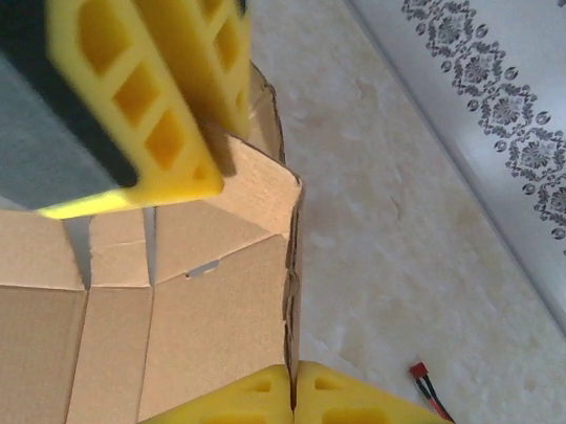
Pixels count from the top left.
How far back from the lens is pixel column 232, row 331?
15.4 cm

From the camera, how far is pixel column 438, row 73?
52.4 cm

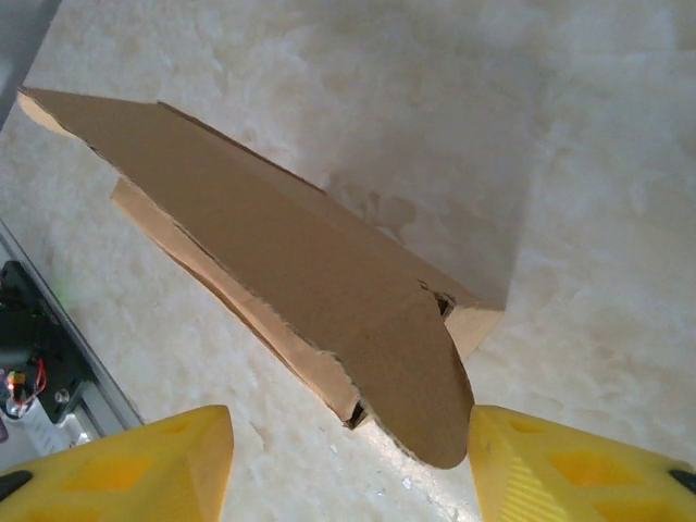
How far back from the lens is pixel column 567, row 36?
25.6 cm

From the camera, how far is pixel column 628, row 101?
23.8 cm

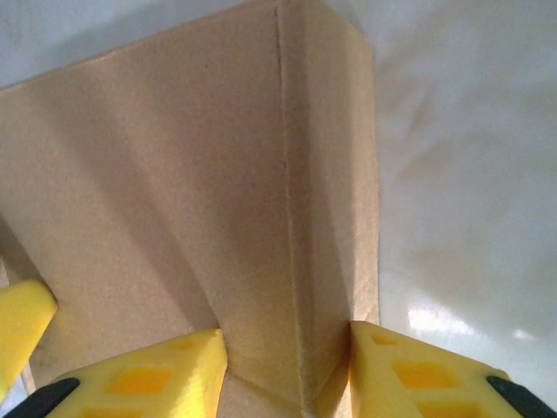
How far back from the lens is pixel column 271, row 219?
7.1 cm

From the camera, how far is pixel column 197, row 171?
7.8 cm

